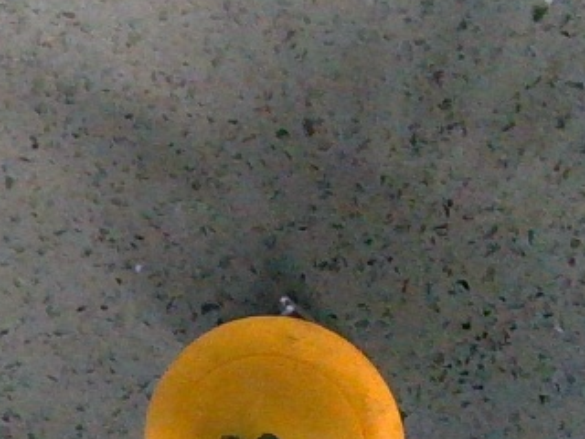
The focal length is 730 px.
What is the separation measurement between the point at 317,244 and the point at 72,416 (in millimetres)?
74

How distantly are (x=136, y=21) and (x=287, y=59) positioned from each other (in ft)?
0.129

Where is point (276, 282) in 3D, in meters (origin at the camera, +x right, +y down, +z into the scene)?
(-0.004, 0.015, 0.171)

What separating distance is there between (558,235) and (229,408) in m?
0.095

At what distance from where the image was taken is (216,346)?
10.4 centimetres

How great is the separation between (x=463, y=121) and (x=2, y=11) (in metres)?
0.119

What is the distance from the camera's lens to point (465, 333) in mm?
164

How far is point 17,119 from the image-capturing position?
0.184 metres

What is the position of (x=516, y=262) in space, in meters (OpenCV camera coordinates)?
(0.048, 0.010, 0.166)

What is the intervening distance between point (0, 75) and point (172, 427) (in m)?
0.123

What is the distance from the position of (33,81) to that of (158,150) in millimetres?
39

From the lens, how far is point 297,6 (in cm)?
17.9

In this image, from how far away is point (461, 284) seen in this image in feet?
0.546

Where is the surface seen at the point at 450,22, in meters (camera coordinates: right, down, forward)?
(0.035, -0.044, 0.175)

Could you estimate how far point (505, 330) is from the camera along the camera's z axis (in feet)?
0.538

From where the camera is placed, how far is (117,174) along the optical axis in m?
0.179

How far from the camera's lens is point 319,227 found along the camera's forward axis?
17.1cm

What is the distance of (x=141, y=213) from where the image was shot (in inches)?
6.93

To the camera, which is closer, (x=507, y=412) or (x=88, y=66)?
(x=507, y=412)
